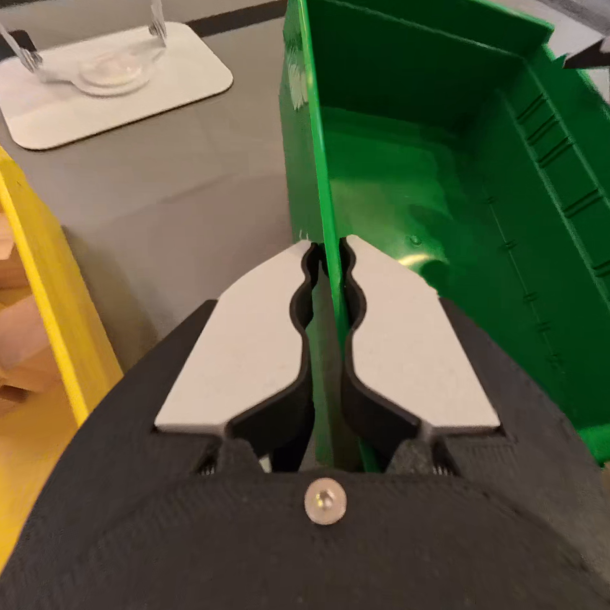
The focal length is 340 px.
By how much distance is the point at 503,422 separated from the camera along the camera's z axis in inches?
2.52

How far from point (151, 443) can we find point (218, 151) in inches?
12.67

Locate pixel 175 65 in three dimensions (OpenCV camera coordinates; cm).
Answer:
(-15.1, -28.4, 37.7)

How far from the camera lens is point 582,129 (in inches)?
7.66

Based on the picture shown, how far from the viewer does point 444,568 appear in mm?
46

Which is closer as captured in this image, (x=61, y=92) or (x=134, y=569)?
(x=134, y=569)

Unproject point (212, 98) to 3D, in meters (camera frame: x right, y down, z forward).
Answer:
(-0.103, -0.233, 0.359)

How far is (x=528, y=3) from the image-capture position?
46.0 centimetres

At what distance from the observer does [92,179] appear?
0.311 metres

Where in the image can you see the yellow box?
(35, 257)

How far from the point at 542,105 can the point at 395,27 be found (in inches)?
4.73

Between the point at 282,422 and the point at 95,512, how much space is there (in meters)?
0.032

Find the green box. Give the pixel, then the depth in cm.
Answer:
[470,213], 25.3 cm

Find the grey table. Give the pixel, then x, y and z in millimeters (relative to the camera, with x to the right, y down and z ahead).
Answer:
(187, 178), at (-109, -121, 312)

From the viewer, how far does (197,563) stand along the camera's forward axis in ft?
0.159

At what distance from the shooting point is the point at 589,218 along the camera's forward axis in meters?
0.195

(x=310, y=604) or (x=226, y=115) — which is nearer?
(x=310, y=604)

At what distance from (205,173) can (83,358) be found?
8.47 inches

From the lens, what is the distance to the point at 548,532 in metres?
0.050

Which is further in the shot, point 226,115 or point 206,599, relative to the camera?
point 226,115
